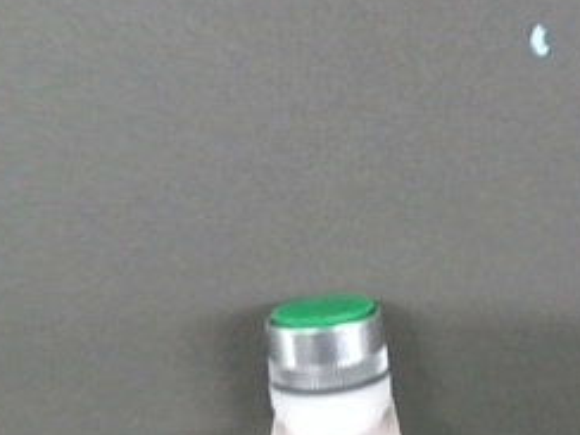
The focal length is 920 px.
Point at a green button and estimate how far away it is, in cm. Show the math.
Position in the image: (329, 310)
Edge pixels: (271, 315), (373, 308)
Size in pixels = √((373 − 271)² + (315 − 308)²) = 102 px
Real size ≈ 2.3 cm
Distance from the camera = focal length × real size / size in pixels = 920 × 2.3 / 102 = 20.7 cm
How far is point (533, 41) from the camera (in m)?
0.217
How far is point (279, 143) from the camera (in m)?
0.218
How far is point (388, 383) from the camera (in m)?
0.214
